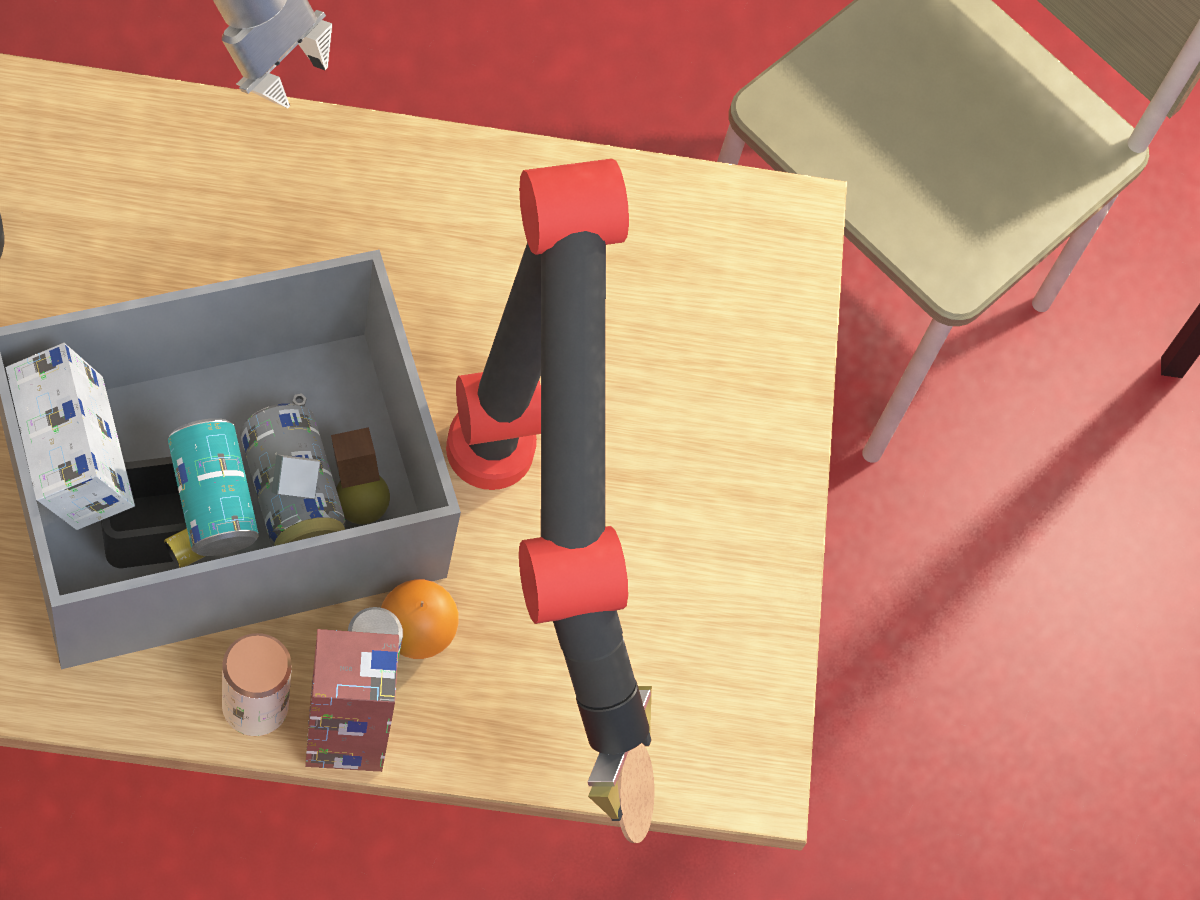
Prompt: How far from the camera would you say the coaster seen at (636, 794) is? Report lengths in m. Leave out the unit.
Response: 2.33

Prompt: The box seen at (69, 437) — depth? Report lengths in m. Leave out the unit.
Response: 2.53

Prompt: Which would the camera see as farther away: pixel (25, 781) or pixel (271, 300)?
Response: pixel (25, 781)

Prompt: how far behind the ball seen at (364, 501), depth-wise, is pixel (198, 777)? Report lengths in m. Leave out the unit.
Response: 0.80

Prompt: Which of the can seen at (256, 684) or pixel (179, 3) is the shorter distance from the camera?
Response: can seen at (256, 684)

